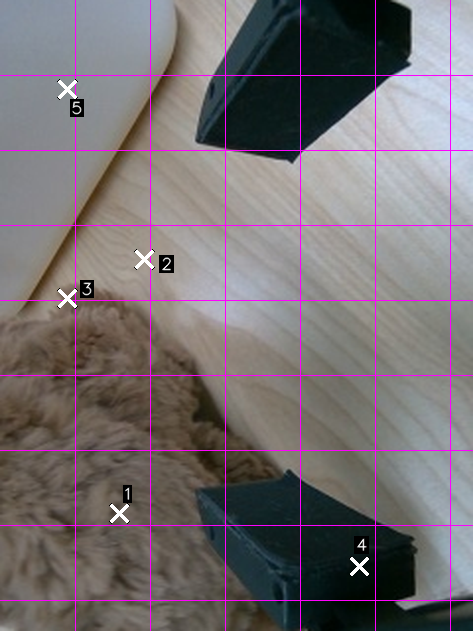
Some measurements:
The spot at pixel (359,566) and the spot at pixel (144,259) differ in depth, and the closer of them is the spot at pixel (359,566).
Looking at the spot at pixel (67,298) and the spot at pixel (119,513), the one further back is the spot at pixel (67,298).
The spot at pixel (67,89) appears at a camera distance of 8 in.
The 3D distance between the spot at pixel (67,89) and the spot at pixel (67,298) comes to 4 in.
